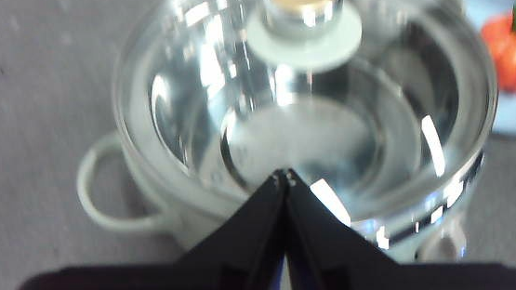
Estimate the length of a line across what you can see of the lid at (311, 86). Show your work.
Actual span ≈ 23.5 cm
Endpoints: (115, 76), (495, 97)
Apparent span = √((495 − 115)² + (97 − 76)²) = 381 px
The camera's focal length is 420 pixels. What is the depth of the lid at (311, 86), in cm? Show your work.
Distance from the camera = focal length × actual span / apparent span = 420 × 23.5 / 381 = 25.9 cm
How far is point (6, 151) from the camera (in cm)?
40.9
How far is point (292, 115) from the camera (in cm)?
38.3
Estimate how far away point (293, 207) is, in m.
0.103
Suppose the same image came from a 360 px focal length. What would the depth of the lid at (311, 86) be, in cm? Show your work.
Distance from the camera = focal length × actual span / apparent span = 360 × 23.5 / 381 = 22.2 cm
